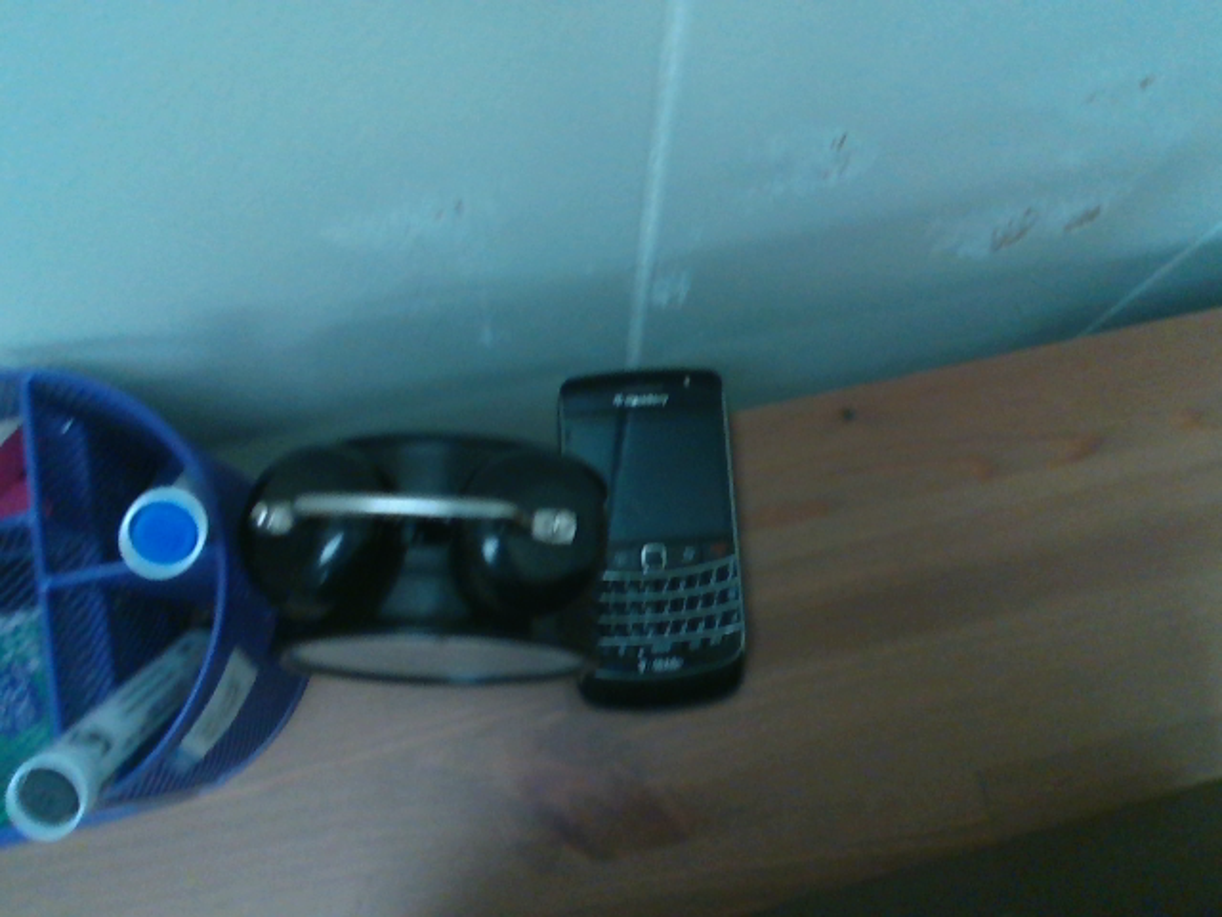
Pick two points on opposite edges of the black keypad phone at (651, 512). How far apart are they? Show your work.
True size ≈ 10.9 cm
Opposite edges: (639, 373), (667, 687)
Size in pixels = √((667 - 639)² + (687 - 373)²) = 315 px
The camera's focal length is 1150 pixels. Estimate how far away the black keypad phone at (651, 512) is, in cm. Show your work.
Distance from the camera = focal length × true size / size in pixels = 1150 × 10.9 / 315 = 39.8 cm
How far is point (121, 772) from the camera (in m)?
0.311
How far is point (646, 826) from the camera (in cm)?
39.0
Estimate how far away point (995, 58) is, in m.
0.279
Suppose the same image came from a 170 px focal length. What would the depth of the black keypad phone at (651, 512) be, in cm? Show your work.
Distance from the camera = focal length × true size / size in pixels = 170 × 10.9 / 315 = 5.9 cm
